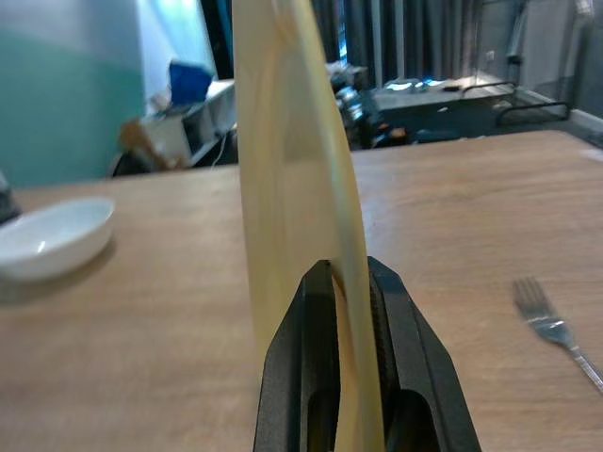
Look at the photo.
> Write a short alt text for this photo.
A black gripper holds a pale yellow object over a wooden table with a white dish and a fork.
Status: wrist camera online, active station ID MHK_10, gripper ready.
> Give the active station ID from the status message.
MHK_10
> Tell me the distance between the camera and the fork at pixel column 556, row 333. (in inches) Just the number.
9.9
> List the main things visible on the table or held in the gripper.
White dish, fork, pale yellow object
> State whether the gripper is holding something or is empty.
The gripper is holding something between its fingers.
